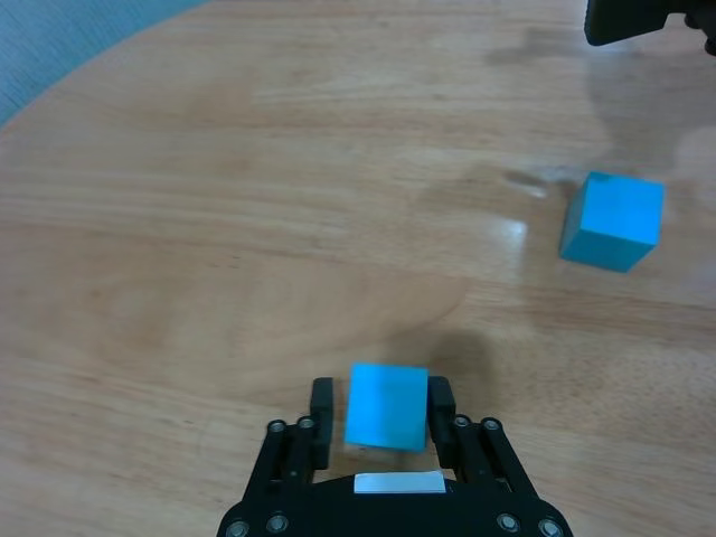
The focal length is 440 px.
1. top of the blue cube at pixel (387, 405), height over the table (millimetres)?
Its top is 31 mm up.
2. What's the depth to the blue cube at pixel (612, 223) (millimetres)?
Roughly 182 mm.
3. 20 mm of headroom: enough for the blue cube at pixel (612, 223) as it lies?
no
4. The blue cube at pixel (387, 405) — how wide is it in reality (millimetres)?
Approximately 30 mm.
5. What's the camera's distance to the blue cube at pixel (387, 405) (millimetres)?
Roughly 167 mm from the viewpoint.
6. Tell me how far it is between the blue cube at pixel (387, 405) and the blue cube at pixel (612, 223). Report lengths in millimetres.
About 120 mm.
